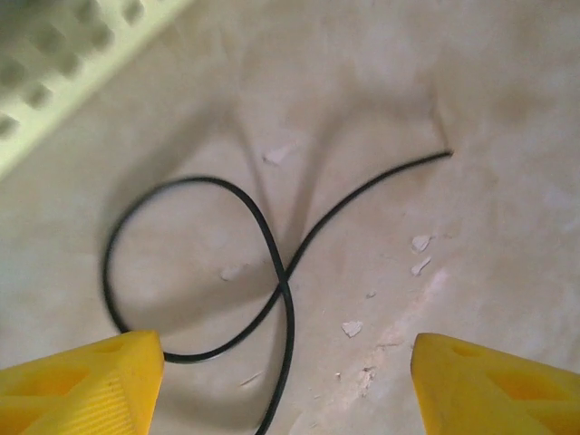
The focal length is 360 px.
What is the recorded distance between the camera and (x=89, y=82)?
0.134 metres

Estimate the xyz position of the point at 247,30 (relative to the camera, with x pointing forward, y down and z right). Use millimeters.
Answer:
(154, -83, -16)

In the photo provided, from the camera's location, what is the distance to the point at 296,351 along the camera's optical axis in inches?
5.61

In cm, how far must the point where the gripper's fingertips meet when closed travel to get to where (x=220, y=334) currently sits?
5.3

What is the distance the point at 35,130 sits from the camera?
128 mm

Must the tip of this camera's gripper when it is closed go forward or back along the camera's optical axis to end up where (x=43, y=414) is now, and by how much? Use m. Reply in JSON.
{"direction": "back", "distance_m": 0.037}

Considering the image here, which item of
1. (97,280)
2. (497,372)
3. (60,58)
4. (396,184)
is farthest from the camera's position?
(396,184)

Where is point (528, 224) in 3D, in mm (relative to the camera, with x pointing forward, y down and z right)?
(162, 2, 113)

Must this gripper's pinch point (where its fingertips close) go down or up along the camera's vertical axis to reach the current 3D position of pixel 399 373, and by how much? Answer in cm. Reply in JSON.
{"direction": "down", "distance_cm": 2.9}

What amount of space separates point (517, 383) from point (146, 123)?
0.478 feet

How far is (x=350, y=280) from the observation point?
14.9 cm

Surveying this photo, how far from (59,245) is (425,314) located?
150 mm

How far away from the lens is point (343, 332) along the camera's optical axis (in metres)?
0.146

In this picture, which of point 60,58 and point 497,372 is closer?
point 497,372

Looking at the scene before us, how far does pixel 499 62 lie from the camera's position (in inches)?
6.69

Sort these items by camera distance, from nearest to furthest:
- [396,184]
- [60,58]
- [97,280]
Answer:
[60,58] → [97,280] → [396,184]

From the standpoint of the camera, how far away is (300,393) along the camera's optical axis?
141 mm

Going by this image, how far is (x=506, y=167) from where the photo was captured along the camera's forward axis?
164 millimetres

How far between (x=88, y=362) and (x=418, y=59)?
172 mm

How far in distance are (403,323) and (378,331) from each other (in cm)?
1.2

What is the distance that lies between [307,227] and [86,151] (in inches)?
3.68

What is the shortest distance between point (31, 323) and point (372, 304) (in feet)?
0.432

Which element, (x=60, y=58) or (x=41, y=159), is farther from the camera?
(x=41, y=159)

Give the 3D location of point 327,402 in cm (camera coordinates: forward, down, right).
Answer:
(14.2, 7.3, 1.7)

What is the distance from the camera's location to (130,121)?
14.3 cm

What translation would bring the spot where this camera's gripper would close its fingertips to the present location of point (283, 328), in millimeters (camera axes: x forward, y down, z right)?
(49, 9, -1)
